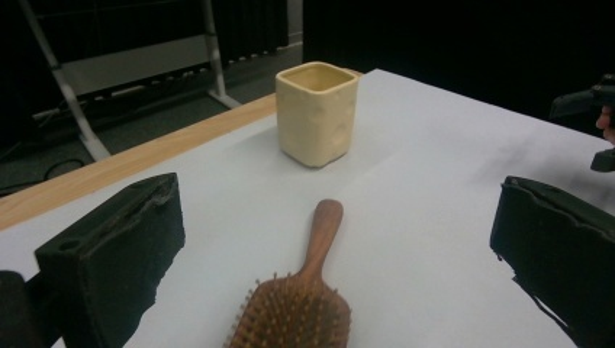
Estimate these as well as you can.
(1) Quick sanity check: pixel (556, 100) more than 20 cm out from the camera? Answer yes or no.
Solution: yes
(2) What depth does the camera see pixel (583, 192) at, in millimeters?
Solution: approx. 391 mm
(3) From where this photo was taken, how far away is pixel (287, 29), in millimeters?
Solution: approx. 2584 mm
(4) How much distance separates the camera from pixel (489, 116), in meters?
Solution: approx. 0.539 m
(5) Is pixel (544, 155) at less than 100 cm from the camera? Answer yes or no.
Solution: yes
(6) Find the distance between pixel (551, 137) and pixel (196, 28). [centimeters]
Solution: approx. 188.7 cm
